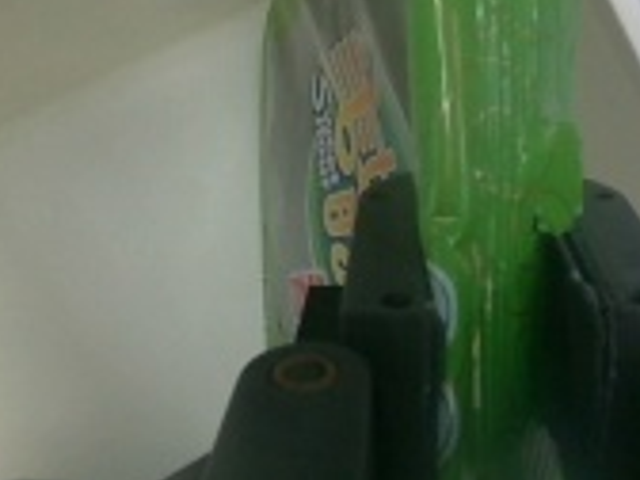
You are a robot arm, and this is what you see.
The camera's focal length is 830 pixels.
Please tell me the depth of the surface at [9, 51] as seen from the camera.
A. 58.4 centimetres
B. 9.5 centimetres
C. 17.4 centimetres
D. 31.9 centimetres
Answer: C
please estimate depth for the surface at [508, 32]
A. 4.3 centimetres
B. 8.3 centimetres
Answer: B
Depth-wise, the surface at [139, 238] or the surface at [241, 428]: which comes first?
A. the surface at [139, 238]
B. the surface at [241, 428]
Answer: B
